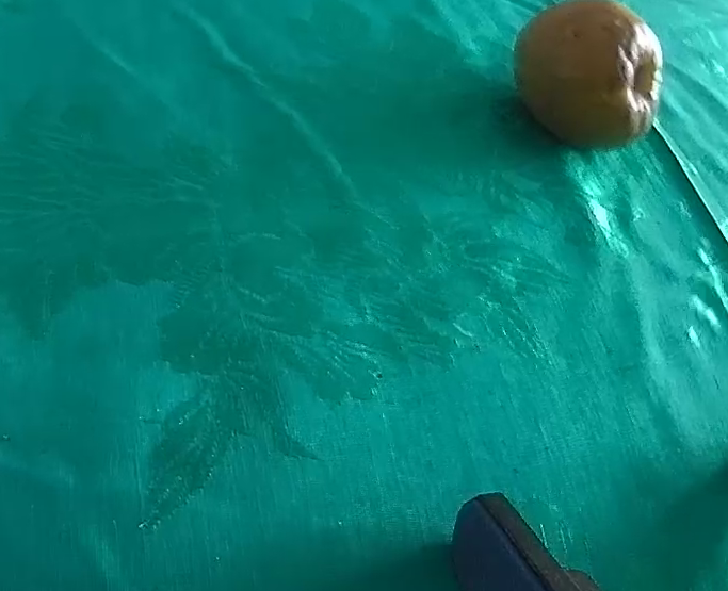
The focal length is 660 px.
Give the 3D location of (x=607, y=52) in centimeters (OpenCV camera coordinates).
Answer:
(7.5, -6.8, 17.5)

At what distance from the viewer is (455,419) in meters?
0.14

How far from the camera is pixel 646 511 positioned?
13.1 cm

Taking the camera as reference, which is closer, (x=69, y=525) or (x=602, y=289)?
(x=69, y=525)

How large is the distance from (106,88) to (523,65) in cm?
12.8

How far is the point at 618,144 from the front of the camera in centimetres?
19.2

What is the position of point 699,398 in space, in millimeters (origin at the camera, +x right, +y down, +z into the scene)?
(89, 25, 154)

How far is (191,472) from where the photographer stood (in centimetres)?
11.4

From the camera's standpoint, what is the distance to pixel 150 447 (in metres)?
0.12

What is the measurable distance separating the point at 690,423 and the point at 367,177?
105 mm

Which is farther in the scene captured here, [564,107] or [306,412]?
[564,107]

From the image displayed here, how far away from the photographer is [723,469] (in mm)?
143

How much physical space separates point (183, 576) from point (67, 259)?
76 mm

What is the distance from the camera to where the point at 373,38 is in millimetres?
219

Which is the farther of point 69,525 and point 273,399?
point 273,399

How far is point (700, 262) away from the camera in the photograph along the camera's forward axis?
0.613ft

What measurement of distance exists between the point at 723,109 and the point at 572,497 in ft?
0.71

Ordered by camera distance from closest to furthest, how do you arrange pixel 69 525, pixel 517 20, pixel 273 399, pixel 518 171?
pixel 69 525
pixel 273 399
pixel 518 171
pixel 517 20

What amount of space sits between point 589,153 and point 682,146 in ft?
0.18

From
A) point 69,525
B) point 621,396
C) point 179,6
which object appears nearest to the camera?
point 69,525

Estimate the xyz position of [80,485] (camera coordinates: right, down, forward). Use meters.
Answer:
(-0.050, 0.035, 0.107)

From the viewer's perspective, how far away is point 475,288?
158 millimetres

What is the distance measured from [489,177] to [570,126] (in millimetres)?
34
